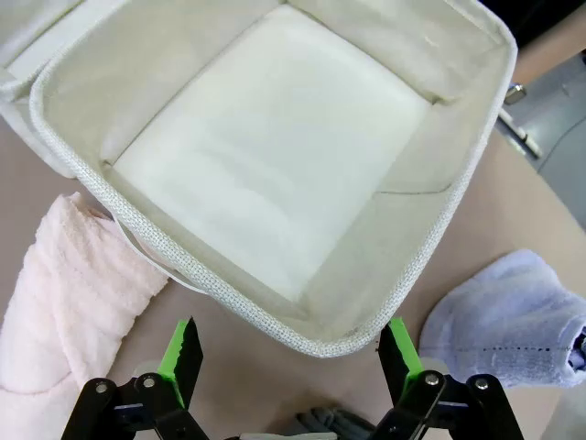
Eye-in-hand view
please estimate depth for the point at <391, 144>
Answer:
~29.5 centimetres.
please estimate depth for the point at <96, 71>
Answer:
~16.4 centimetres.
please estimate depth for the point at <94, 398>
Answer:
~7.9 centimetres.
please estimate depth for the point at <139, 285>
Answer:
~20.4 centimetres.
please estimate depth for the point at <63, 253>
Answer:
~16.9 centimetres.
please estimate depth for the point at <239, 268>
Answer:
~25.2 centimetres.
